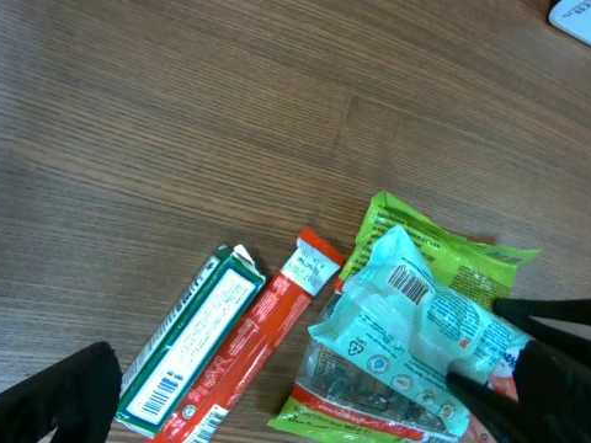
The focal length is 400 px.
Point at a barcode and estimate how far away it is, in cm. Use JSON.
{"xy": [408, 282], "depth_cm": 22.5}
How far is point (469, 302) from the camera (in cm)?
25.0
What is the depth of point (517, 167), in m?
0.306
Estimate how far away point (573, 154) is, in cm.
32.5
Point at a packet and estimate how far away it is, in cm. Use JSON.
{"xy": [413, 332], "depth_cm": 22.8}
